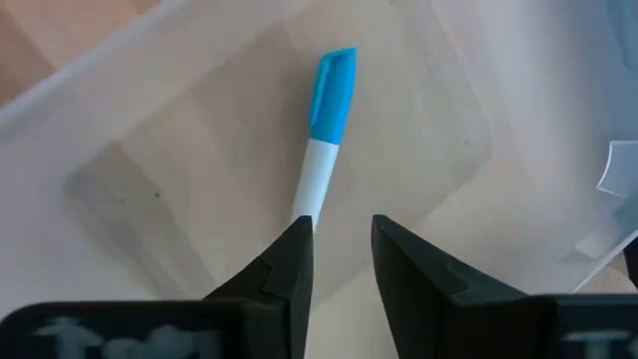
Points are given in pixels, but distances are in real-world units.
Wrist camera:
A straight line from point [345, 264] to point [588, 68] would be 163 mm long.
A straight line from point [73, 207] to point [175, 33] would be 73 mm long.
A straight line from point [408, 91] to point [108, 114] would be 119 mm long.
